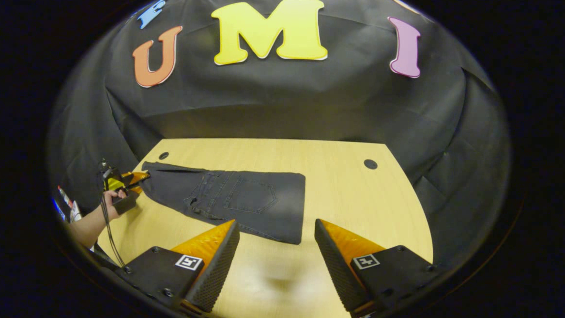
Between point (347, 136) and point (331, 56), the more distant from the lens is point (347, 136).
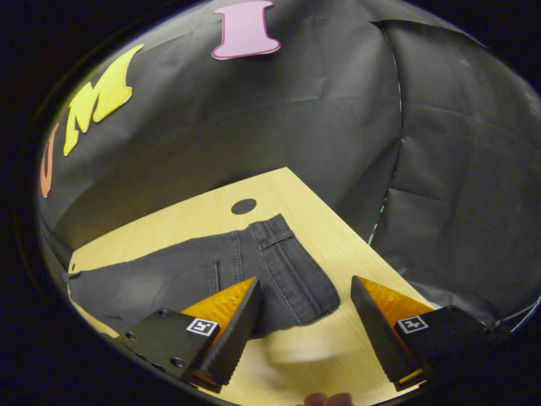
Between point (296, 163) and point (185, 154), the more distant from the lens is point (296, 163).
